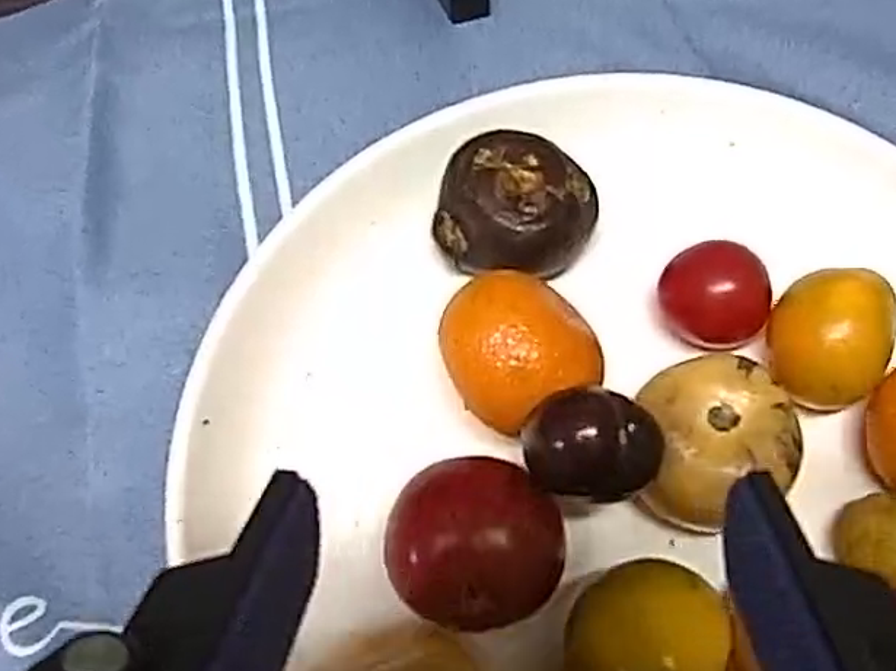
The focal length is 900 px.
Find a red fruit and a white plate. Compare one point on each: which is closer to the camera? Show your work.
Red fruit: at (472, 552), depth ≈ 18.7 cm
White plate: at (318, 374), depth ≈ 23.8 cm
Compare the depths: 18.7 < 23.8
Closer to the camera: red fruit
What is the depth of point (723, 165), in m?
0.279
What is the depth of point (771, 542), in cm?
10.2
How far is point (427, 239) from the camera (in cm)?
26.1
